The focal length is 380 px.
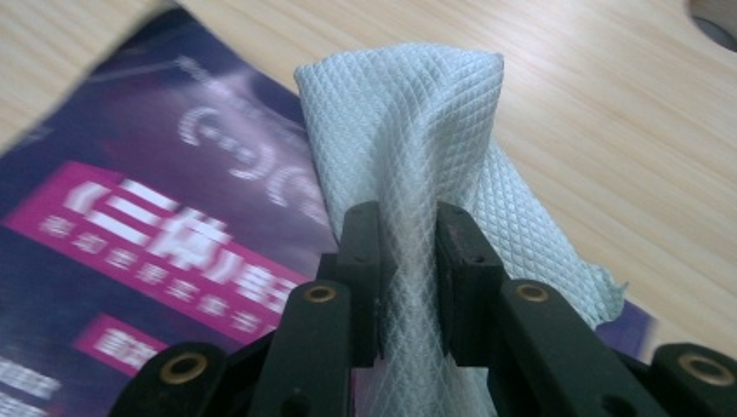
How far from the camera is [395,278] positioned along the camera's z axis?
8.1cm

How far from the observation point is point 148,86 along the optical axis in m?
0.13

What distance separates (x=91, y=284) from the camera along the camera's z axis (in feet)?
0.34

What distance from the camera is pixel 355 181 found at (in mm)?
97

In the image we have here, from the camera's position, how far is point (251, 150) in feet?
0.40

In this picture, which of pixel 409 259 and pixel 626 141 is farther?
pixel 626 141

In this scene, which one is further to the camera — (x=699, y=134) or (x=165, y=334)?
(x=699, y=134)

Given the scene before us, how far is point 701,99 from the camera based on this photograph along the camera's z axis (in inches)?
6.52

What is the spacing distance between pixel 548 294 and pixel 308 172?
0.264ft

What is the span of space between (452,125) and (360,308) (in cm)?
4.8

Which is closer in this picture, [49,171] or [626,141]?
[49,171]

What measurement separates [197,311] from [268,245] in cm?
2.6

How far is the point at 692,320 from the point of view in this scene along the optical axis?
126 millimetres

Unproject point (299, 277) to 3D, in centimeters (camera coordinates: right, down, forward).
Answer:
(-2.0, 2.0, 11.0)

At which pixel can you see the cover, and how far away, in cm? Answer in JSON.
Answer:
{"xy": [131, 216], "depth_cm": 11.0}

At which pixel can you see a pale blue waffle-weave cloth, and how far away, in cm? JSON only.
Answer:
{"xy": [435, 157], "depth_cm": 8.8}

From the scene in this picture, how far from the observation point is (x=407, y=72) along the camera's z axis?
0.315 feet

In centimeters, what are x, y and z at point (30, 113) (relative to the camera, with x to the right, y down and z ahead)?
(-11.9, -3.4, 13.3)
